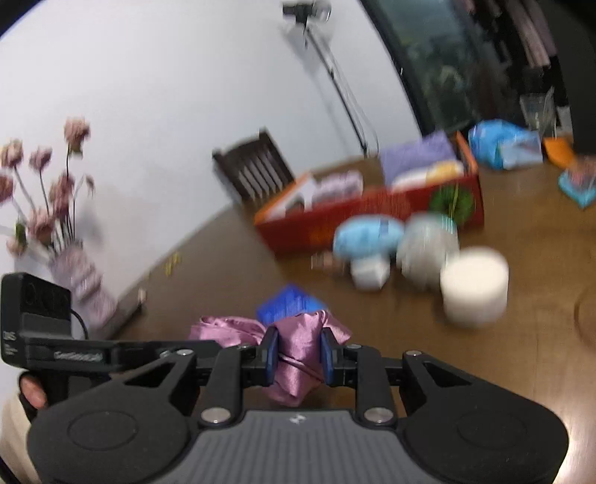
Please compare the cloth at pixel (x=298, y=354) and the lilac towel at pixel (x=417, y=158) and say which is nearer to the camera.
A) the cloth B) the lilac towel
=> A)
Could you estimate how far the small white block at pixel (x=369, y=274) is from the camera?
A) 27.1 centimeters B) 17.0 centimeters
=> A)
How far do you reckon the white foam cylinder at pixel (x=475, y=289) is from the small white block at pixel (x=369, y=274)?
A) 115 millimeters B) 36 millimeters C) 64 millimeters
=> A)
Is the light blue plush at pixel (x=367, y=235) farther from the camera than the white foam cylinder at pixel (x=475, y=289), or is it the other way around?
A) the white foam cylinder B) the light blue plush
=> B)
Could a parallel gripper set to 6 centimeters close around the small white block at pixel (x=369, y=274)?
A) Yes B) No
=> A)
